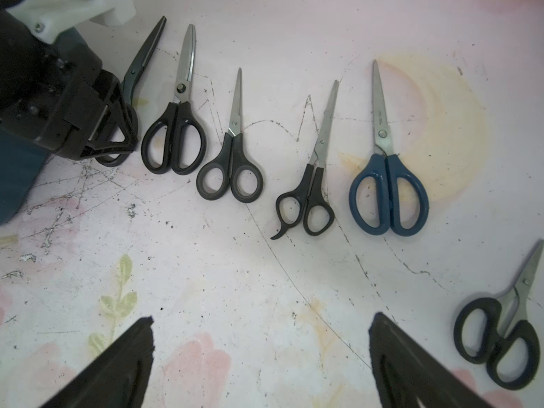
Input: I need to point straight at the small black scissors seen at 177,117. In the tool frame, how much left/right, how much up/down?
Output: Move 0.09 meters left and 0.05 meters up.
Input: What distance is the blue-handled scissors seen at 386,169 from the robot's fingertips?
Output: 0.19 meters, roughly.
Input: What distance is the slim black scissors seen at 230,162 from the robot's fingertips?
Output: 0.16 meters, roughly.
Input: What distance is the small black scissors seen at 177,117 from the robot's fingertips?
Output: 0.21 meters, roughly.
